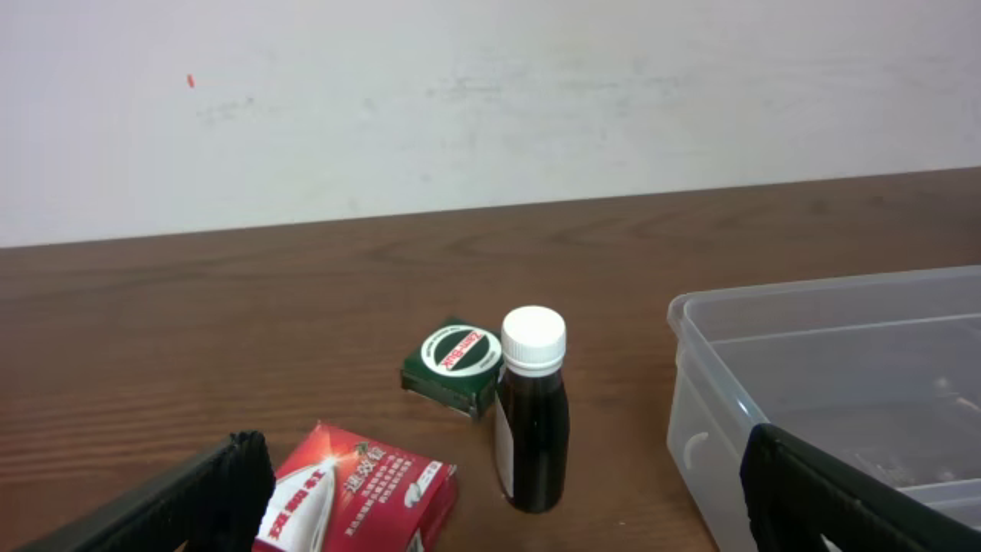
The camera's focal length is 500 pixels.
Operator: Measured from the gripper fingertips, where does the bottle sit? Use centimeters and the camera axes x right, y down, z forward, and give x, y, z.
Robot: (1.9, 2.6, 14.0)
